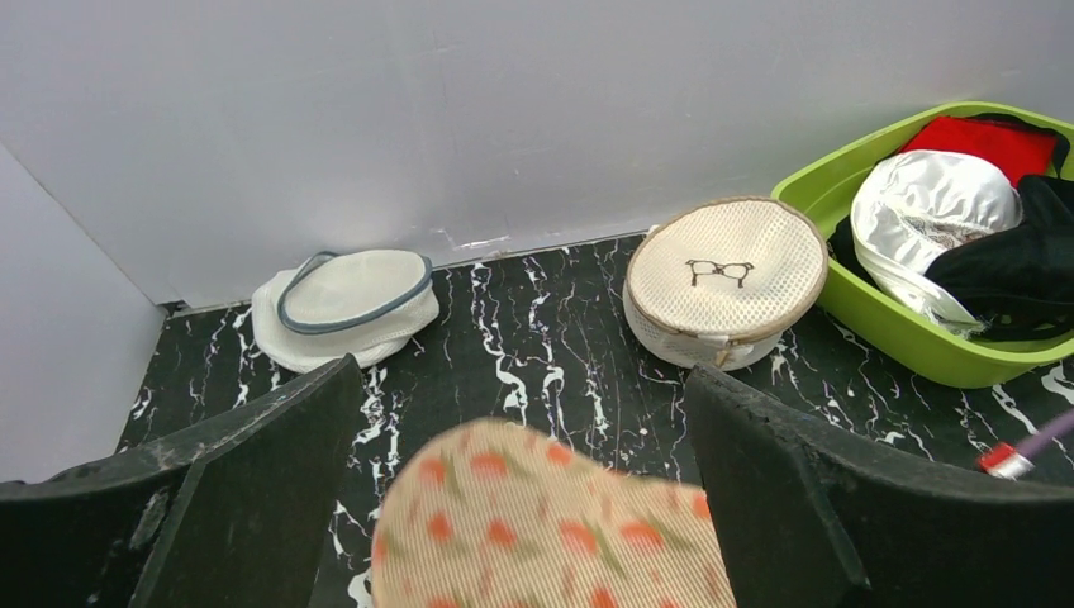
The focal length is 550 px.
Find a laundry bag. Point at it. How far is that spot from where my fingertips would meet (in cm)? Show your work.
Where the fingertips would meet: pixel (519, 378), depth ≈ 14.9 cm
Laundry bag: pixel (728, 266), depth ≈ 46.9 cm
Ahead = object depth − fingertip depth = 46.9 − 14.9 = 32.0 cm
Right of the fingertips ≈ 17.5 cm
Down from the fingertips ≈ -5.5 cm
Distance = √(ahead² + right² + down²) = √(32.0² + 17.5² + (-5.5)²) = 36.9 cm
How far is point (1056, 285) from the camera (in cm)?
43.7
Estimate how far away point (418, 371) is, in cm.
55.2
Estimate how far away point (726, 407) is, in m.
0.118
